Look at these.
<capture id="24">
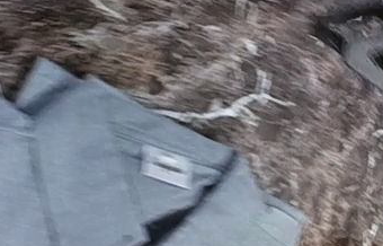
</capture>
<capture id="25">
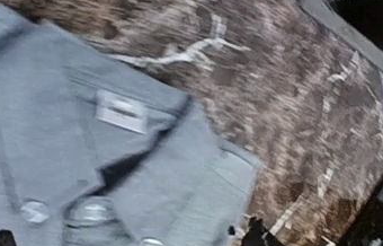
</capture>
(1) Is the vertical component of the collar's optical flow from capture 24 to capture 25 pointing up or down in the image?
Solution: Up
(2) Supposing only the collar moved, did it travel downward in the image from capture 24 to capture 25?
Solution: No
